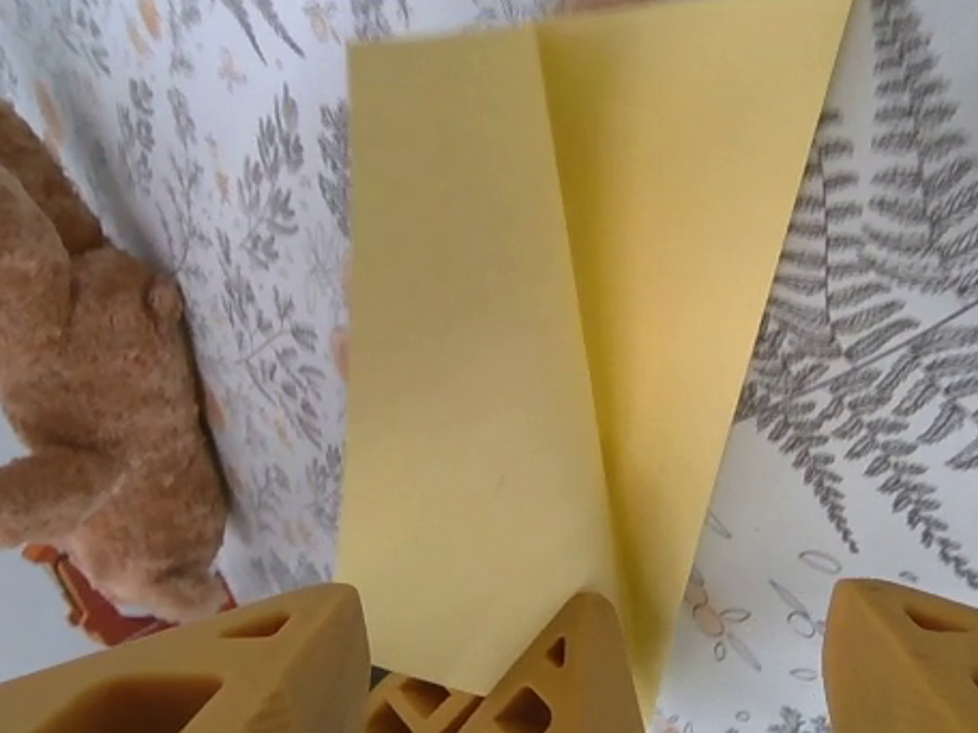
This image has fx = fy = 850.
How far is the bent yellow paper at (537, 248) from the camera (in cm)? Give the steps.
Real size ~ 12.7 cm
Edges: (416, 677), (604, 12)
Apparent size = sqrt((604 - 416)**2 + (677 - 12)**2) = 691 px
Distance from the camera = focal length * real size / apparent size = 850 * 12.7 / 691 = 15.6 cm
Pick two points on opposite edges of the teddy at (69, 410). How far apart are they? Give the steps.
Real size ~ 27.7 cm
Edges: (14, 110), (103, 593)
Apparent size = sqrt((103 - 14)**2 + (593 - 110)**2) = 491 px
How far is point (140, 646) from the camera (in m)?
0.08
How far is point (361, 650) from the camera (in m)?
0.09
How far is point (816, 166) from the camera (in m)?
0.14
